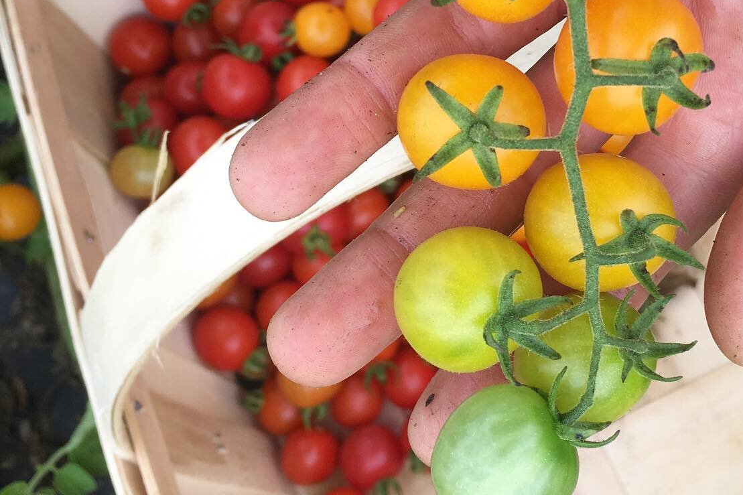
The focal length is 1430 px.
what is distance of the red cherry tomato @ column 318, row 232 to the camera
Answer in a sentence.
In this image, the depth of the red cherry tomato @ column 318, row 232 is roughly 409 mm.
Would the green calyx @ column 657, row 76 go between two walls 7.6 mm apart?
no
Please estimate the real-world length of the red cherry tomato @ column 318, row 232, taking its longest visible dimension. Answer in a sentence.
Measured end to end, the red cherry tomato @ column 318, row 232 is approximately 20 mm.
